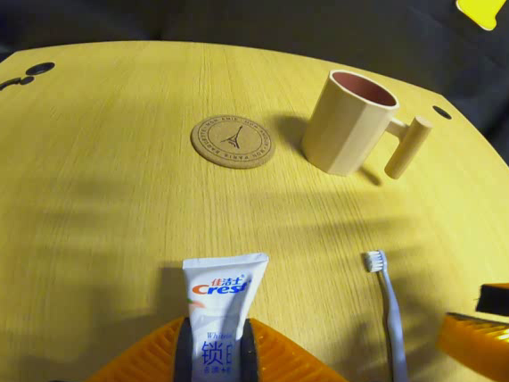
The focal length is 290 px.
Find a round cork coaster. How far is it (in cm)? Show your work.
Location: (231, 139)
Opposite edges: (192, 141), (273, 141)
Size in the image = 273 - 192 = 81 px
Actual size ≈ 8.8 cm
Distance from the camera = focal length × actual size / size in the image = 290 × 8.8 / 81 = 31.5 cm
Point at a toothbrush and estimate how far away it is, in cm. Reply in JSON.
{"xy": [377, 260], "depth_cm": 21.3}
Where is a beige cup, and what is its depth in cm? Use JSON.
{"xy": [353, 114], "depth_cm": 22.2}
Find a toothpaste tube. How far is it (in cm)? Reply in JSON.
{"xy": [223, 279], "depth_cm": 12.5}
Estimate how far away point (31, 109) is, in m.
0.296
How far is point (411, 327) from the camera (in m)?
0.180
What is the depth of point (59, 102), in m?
0.311
